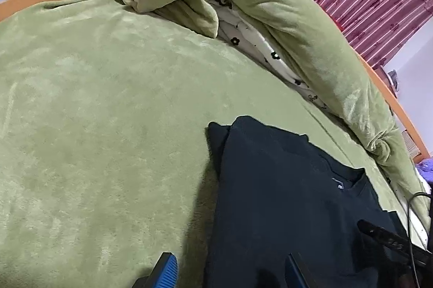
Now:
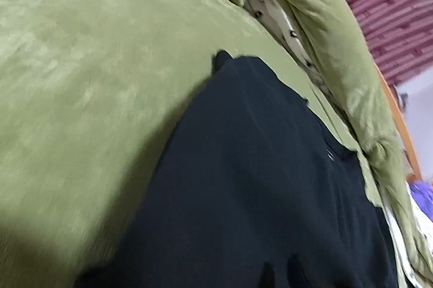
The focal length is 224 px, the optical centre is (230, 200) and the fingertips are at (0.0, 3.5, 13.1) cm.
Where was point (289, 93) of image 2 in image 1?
[288, 140]
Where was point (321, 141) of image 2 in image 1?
[329, 177]
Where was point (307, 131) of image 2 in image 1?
[314, 177]
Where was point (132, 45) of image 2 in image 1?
[124, 162]
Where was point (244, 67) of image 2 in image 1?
[239, 142]
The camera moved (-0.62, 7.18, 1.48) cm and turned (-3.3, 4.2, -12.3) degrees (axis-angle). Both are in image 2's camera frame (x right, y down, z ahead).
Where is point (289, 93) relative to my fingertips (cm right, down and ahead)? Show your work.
Same point in image 1: (288, 140)
Lens distortion: too large to triangulate
Depth ≈ 29.4 cm
Right of the camera ≈ 8.5 cm
Down from the camera ≈ -15.6 cm
Offset = (right, down, depth) - fingertips = (8.5, -15.6, 29.4) - (0.0, 3.5, 13.1) = (8.5, -19.1, 16.3) cm
Is that point where the fingertips would close? no
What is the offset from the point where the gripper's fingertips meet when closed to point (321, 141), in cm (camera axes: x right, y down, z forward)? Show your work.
Same point in image 1: (329, 177)
Lens distortion: too large to triangulate
Depth ≈ 31.8 cm
Right of the camera ≈ 14.0 cm
Down from the camera ≈ -9.1 cm
Offset = (right, down, depth) - fingertips = (14.0, -9.1, 31.8) - (0.0, 3.5, 13.1) = (14.0, -12.6, 18.7) cm
Is that point where the fingertips would close? no
